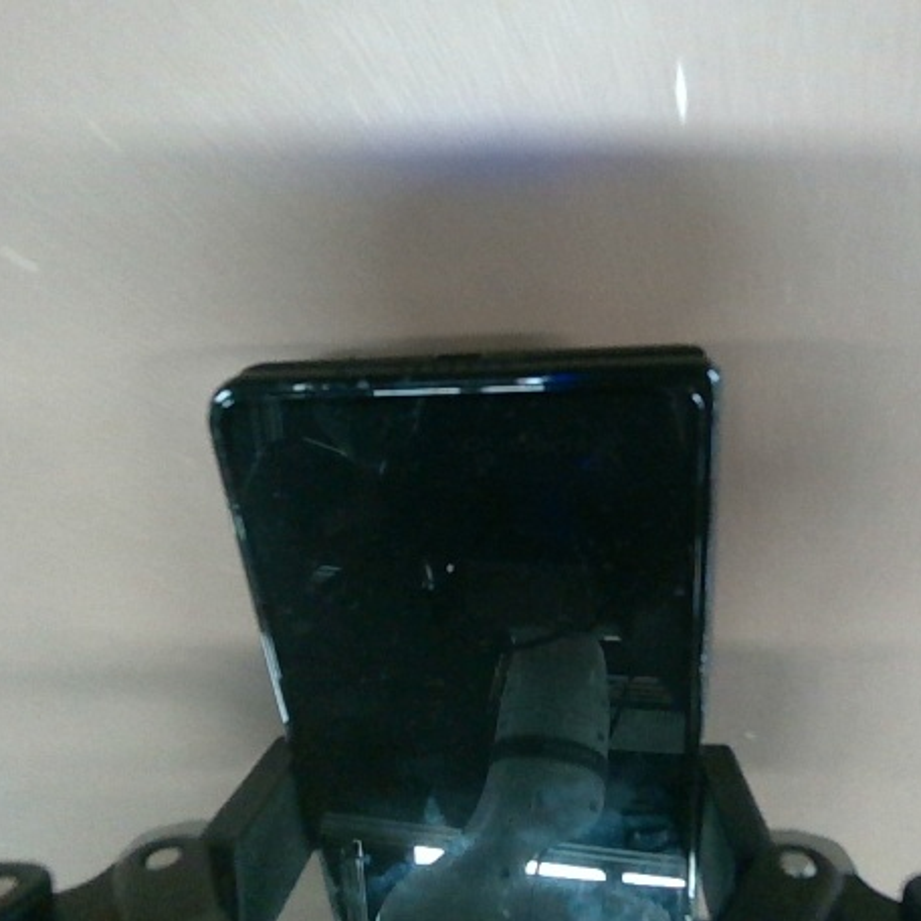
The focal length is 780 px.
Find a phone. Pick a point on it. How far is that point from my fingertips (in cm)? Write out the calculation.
Where the fingertips would meet: pixel (511, 772), depth ≈ 16.4 cm
Phone: pixel (473, 530), depth ≈ 11.5 cm
Forward = object depth - fingertip depth = 11.5 - 16.4 = -4.9 cm
Right of the fingertips ≈ -0.2 cm
Down from the fingertips ≈ -5.4 cm
Total distance = √(forward² + right² + down²) = √((-4.9)² + (-0.2)² + (-5.4)²) = 7.3 cm
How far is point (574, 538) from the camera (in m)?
0.115
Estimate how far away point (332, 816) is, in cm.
14.0
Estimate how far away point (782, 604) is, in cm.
15.1
